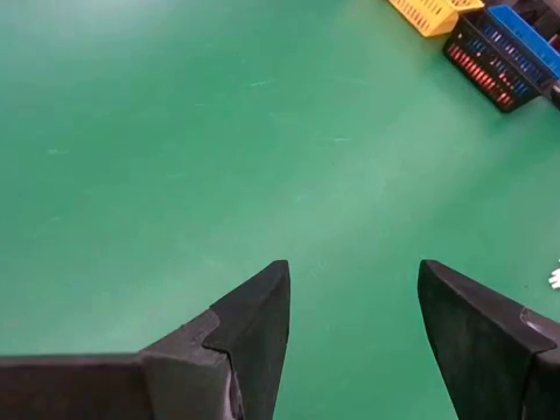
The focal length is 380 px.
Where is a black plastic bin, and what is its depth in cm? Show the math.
Position in the image: (506, 71)
Edges: (456, 25), (534, 98)
Size in pixels = √((534 - 456)² + (98 - 25)²) = 107 px
Physical size ≈ 14.3 cm
Depth = focal length · physical size / size in pixels = 380 · 14.3 / 107 = 50.8 cm
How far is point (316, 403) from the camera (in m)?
0.193
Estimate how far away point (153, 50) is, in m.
0.276
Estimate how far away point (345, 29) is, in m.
0.445
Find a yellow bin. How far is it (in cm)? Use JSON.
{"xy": [439, 18], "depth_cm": 51.5}
